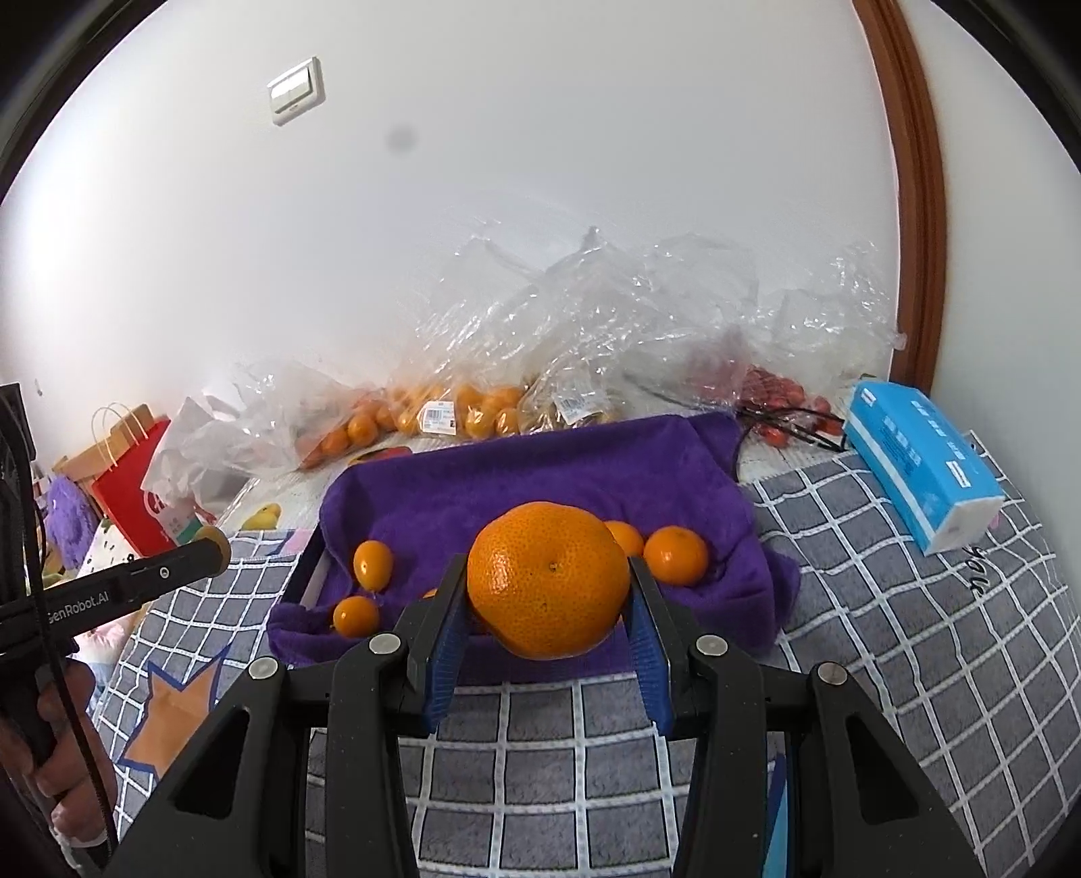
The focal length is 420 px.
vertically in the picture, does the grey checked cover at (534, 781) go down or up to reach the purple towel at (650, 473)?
up

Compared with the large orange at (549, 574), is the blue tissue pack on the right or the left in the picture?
right

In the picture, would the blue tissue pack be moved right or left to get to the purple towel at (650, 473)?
left

